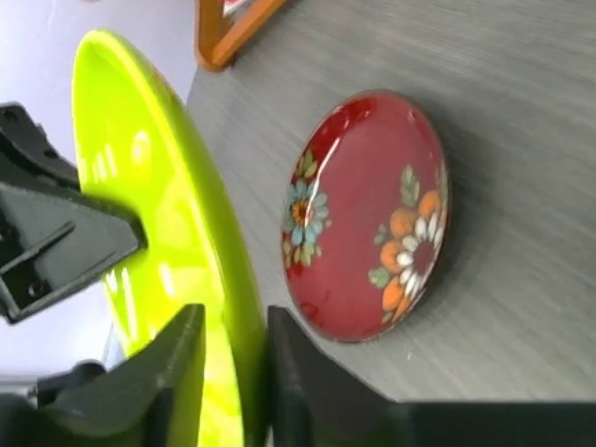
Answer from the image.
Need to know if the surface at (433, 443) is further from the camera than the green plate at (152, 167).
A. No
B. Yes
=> A
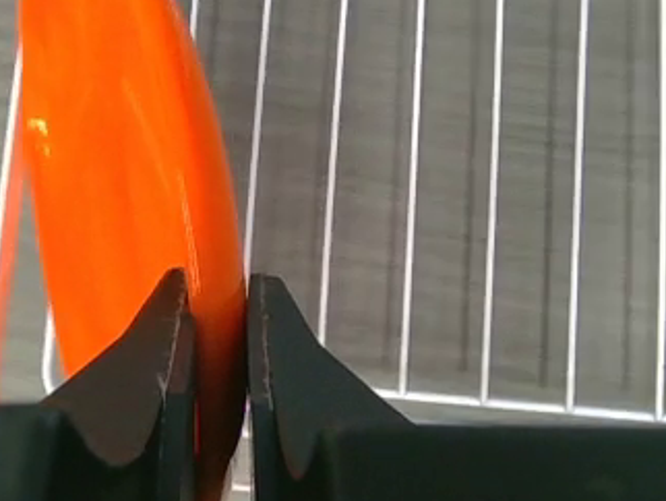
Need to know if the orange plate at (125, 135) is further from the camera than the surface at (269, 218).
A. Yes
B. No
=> B
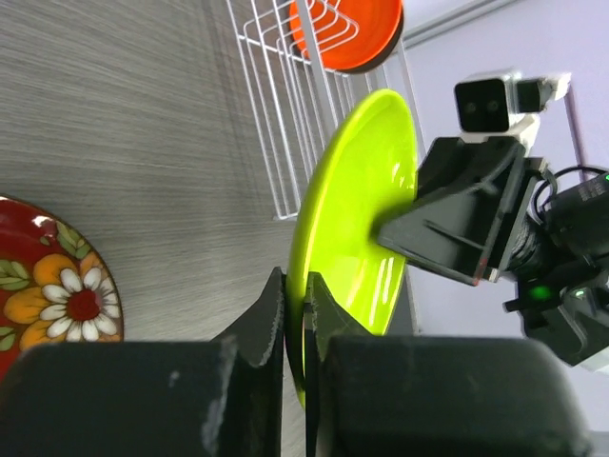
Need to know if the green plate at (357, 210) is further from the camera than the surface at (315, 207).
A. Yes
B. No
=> A
